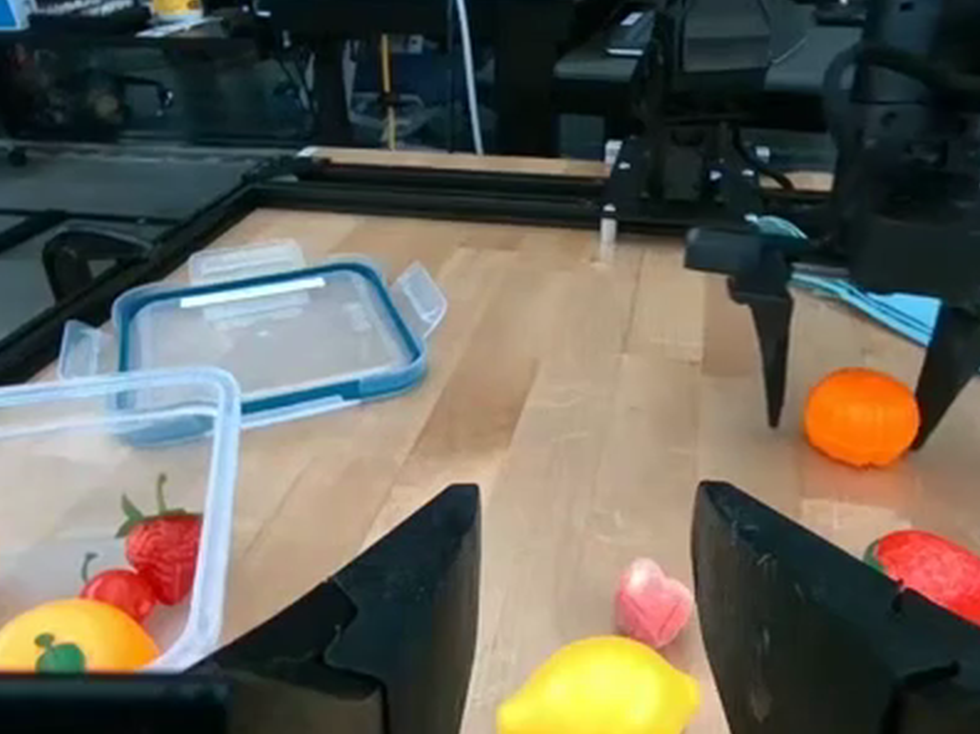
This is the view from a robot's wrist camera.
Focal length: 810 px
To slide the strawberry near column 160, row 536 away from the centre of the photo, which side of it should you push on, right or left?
right

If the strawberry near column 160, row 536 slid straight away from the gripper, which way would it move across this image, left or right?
left

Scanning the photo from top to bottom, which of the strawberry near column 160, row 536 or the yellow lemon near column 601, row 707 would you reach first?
the strawberry

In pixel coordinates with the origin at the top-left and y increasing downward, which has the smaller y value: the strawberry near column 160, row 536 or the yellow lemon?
the strawberry

